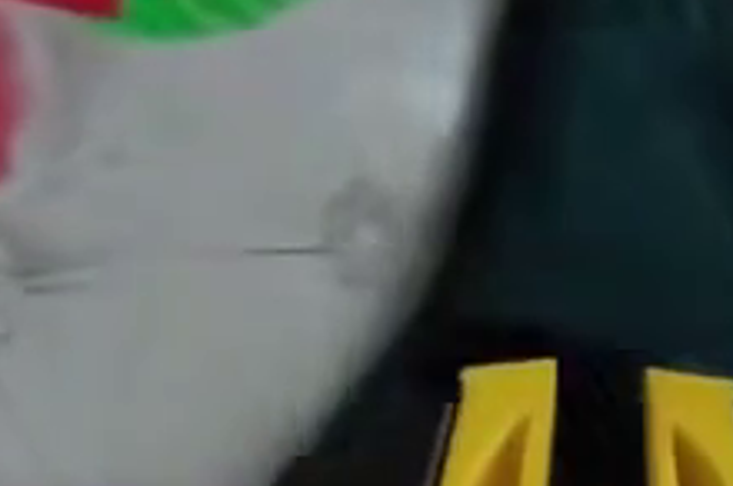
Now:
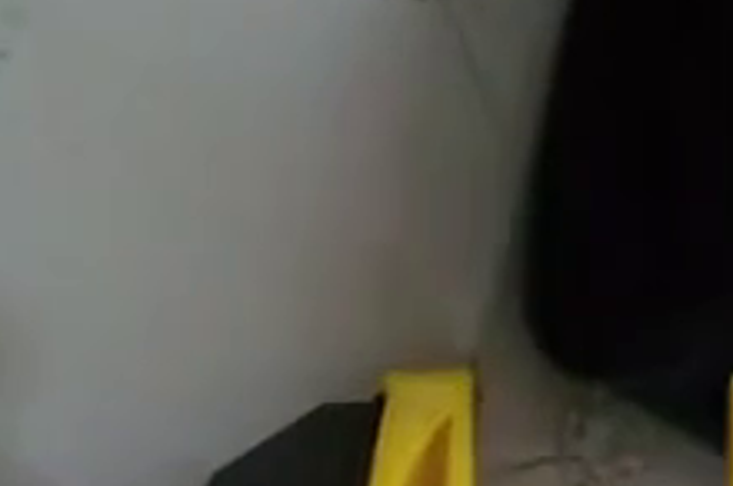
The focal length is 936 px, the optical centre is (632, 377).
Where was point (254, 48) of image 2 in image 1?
[284, 344]
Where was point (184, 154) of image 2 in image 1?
[244, 410]
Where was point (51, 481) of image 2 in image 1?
out of view
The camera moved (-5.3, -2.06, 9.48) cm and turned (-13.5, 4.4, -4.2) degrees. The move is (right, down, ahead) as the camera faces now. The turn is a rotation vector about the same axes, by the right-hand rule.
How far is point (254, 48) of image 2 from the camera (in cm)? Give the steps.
Match in image 1: (284, 344)
Lens distortion: too large to triangulate
Depth by eye ≈ 15.4 cm
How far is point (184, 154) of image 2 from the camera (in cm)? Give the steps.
Match in image 1: (244, 410)
Lens distortion: too large to triangulate
Depth by eye ≈ 14.8 cm
